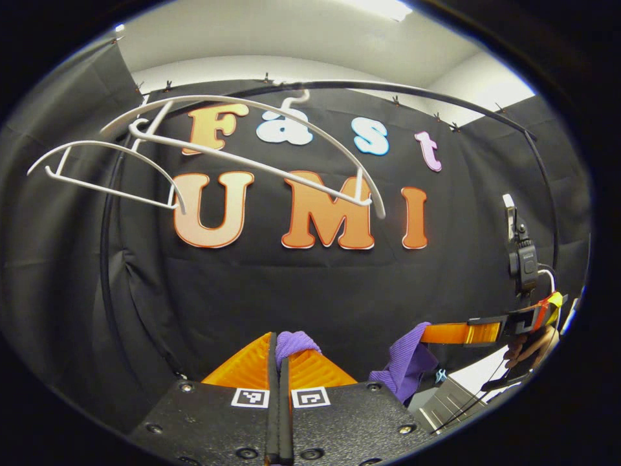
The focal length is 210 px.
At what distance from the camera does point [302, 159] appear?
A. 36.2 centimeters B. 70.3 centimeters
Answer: B.
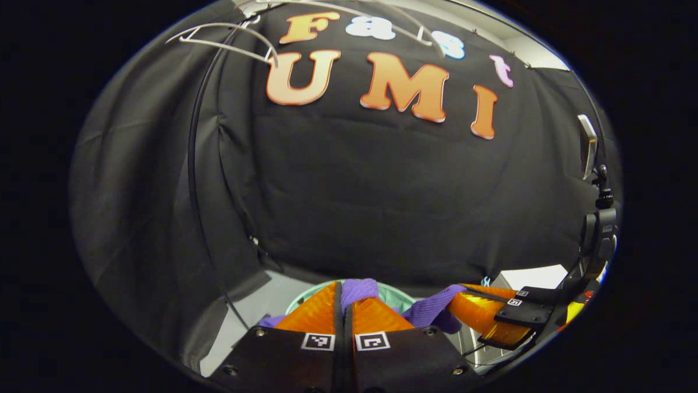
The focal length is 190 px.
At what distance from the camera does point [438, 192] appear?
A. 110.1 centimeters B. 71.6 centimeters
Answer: B.
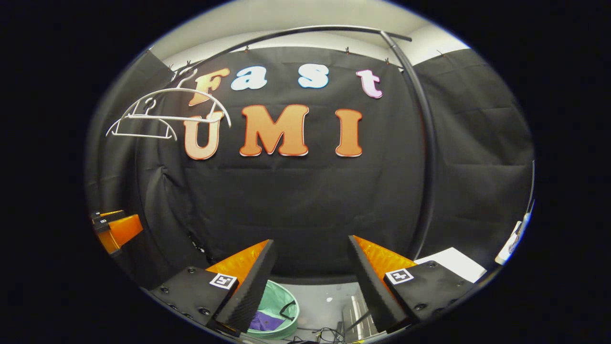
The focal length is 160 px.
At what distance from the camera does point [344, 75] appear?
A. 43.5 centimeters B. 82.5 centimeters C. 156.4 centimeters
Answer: B.
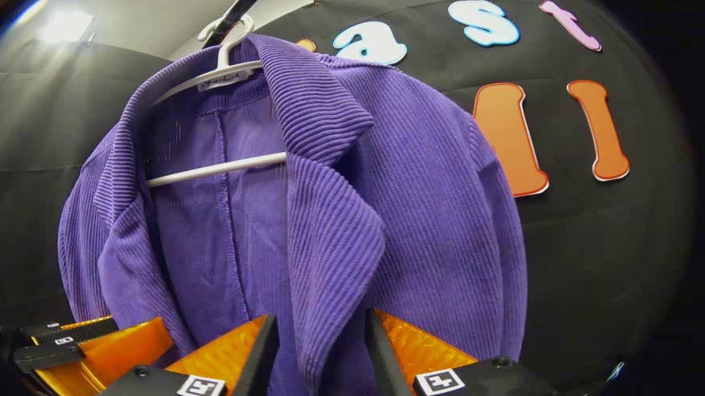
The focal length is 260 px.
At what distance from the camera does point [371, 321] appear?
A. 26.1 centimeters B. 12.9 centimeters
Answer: B.
